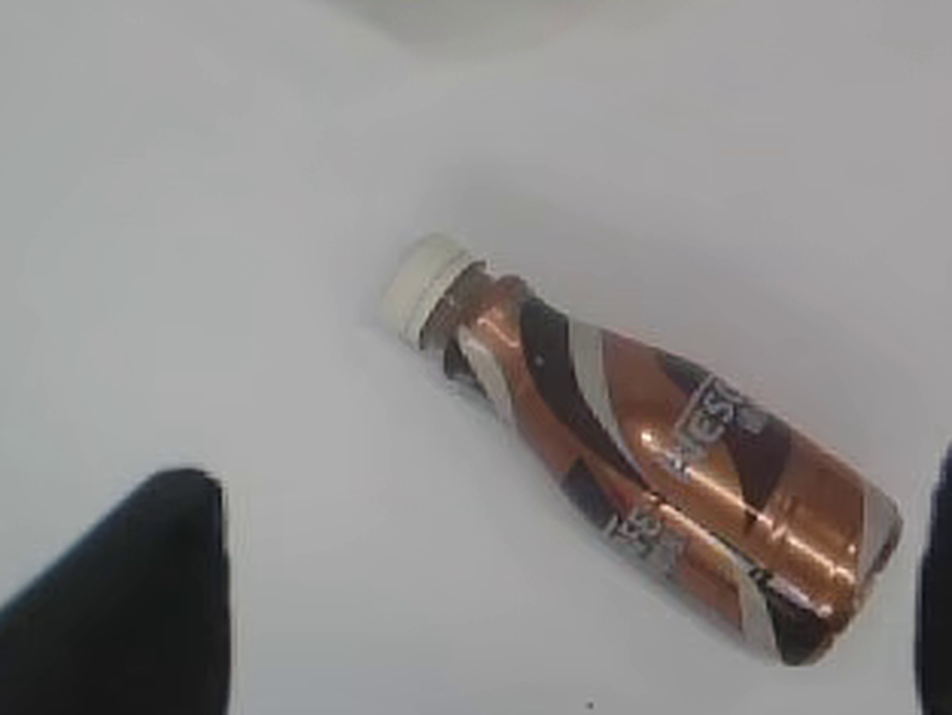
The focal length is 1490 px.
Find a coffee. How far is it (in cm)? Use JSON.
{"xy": [637, 448], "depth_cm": 42.2}
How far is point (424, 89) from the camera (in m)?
0.506
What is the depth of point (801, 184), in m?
0.501
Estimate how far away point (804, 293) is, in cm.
49.1
